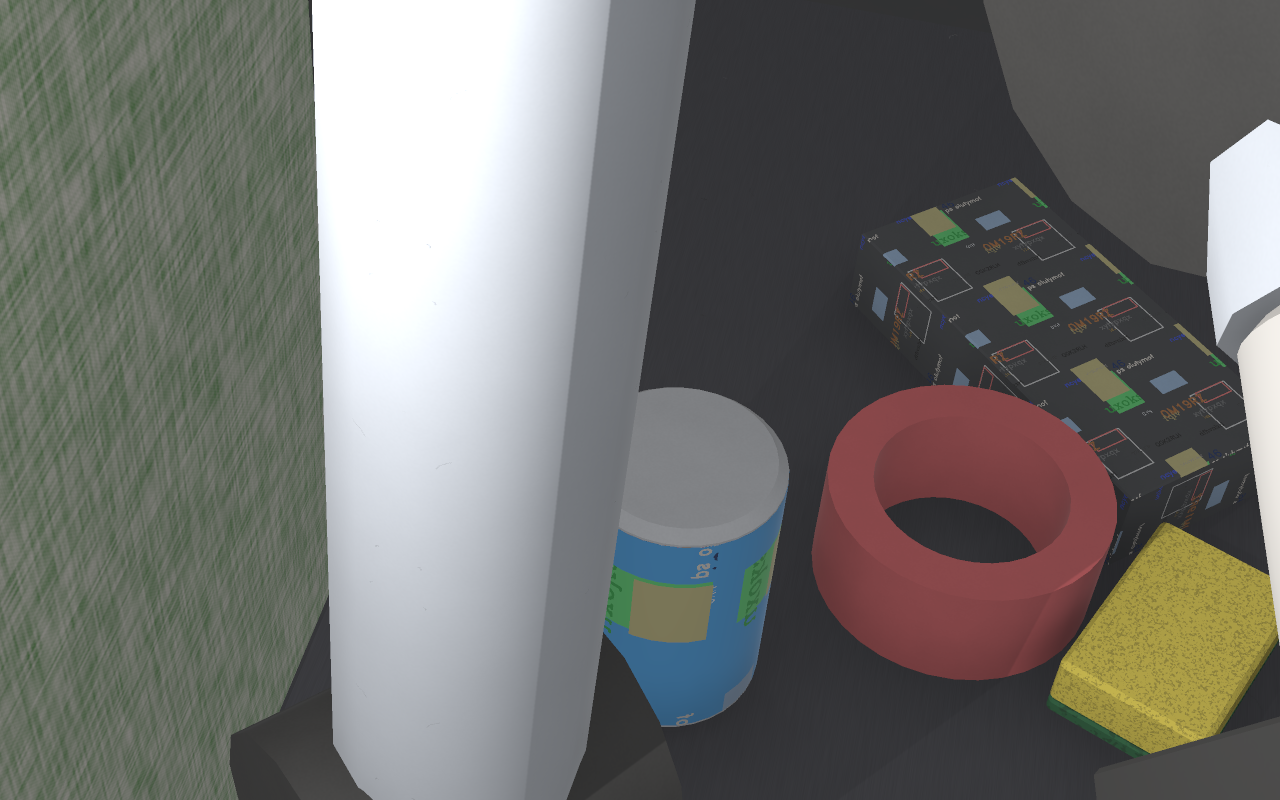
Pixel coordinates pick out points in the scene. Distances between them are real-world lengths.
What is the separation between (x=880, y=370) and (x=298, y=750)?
1.324ft

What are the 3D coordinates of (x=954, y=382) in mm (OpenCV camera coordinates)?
(135, -8, 851)

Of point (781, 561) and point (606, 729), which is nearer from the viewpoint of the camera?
point (606, 729)

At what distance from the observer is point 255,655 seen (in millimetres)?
1324

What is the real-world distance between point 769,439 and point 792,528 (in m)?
0.126

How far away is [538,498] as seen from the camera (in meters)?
0.429

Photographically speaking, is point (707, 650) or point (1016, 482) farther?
point (1016, 482)

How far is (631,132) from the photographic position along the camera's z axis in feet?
1.190

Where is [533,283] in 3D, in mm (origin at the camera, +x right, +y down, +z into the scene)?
(-20, -22, 378)

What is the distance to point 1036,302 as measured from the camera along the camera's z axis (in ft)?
2.788

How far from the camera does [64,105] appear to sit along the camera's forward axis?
2.787 ft

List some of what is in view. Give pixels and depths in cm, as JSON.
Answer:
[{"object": "sponge", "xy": [1169, 647], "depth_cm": 73.7}]

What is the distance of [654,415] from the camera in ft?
2.261

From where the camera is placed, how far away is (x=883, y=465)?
786 mm

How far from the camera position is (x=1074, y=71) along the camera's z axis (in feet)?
1.161

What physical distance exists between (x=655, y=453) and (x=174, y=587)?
1.744 feet

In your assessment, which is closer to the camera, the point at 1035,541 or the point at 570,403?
the point at 570,403

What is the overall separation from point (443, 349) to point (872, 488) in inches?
15.34
